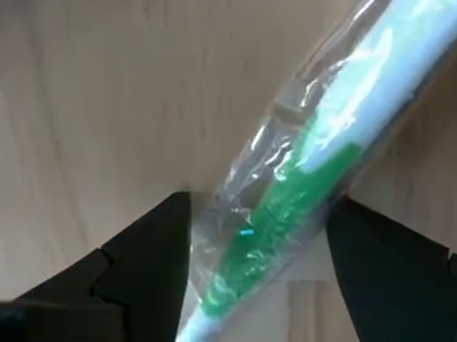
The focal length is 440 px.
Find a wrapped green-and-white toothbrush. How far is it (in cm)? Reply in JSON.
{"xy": [355, 129], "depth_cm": 7.9}
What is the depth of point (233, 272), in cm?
9.7
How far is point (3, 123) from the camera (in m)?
0.090
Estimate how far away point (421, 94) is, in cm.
8.4
